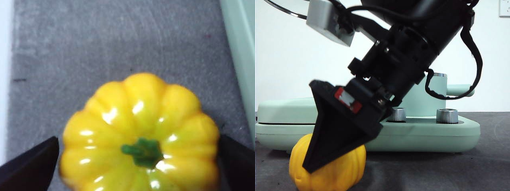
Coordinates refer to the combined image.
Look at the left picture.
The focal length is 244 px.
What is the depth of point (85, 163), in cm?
10.2
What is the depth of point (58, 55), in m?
0.18
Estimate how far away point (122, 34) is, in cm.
18.3
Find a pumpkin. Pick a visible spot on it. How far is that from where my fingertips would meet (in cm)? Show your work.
Where the fingertips would meet: pixel (140, 144), depth ~ 12.3 cm
Pumpkin: pixel (140, 146), depth ~ 10.4 cm
Ahead = object depth - fingertip depth = 10.4 - 12.3 = -1.9 cm
Right of the fingertips ~ 0.0 cm
Down from the fingertips ~ -0.4 cm
Distance = sqrt(ahead**2 + right**2 + down**2) = sqrt((-1.9)**2 + 0.0**2 + (-0.4)**2) = 1.9 cm
